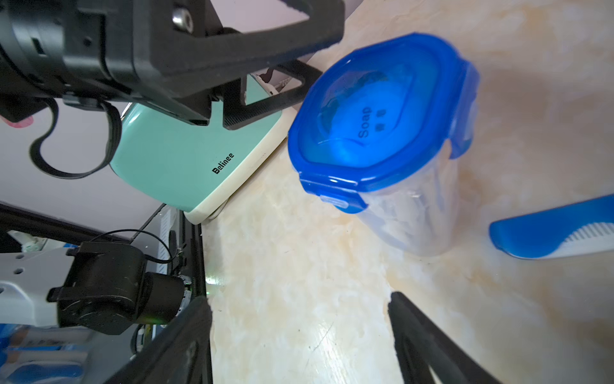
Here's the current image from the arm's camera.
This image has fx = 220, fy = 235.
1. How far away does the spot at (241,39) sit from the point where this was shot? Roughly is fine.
8 centimetres
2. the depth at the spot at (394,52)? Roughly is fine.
11 centimetres
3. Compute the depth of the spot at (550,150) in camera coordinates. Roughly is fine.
17 centimetres
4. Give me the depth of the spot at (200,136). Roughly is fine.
32 centimetres
